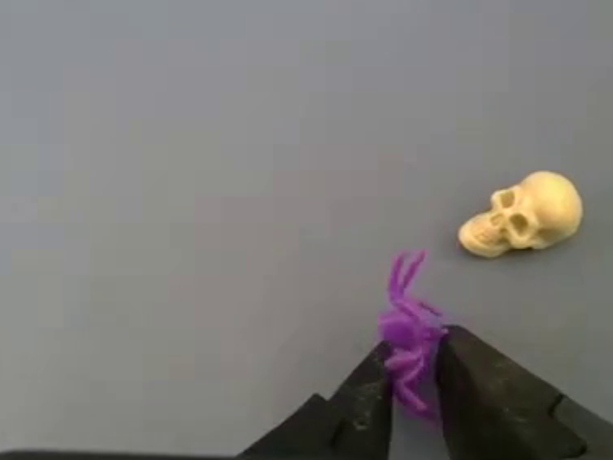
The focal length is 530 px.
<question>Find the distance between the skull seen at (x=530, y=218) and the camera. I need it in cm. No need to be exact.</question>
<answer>About 9 centimeters from the camera.</answer>
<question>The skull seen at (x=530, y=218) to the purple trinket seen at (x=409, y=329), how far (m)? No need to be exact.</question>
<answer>I'd say 0.03 meters.</answer>
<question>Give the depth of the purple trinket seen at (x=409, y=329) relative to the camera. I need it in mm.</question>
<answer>I'd say 96 millimeters.</answer>
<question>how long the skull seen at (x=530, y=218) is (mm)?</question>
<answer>About 22 millimeters, I think.</answer>
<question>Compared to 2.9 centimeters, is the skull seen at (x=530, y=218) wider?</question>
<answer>no</answer>
